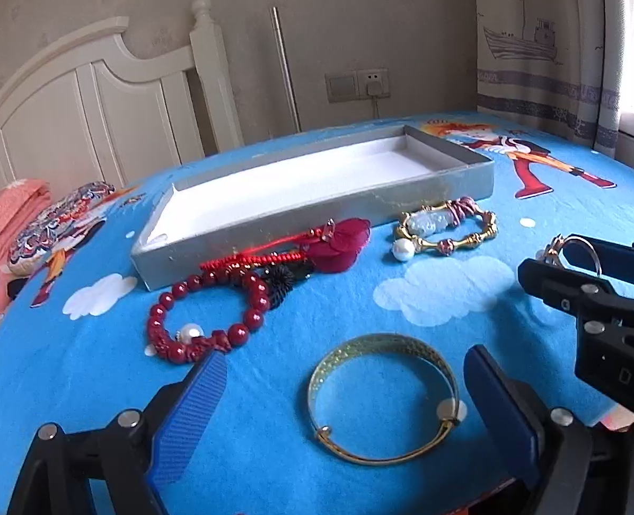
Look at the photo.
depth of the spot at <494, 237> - 200 mm
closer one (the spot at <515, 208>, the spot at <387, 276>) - the spot at <387, 276>
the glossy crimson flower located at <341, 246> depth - 195 mm
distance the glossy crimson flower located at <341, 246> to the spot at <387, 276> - 33 mm
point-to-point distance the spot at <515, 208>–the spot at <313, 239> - 169 mm
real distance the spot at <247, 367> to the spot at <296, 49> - 892 mm
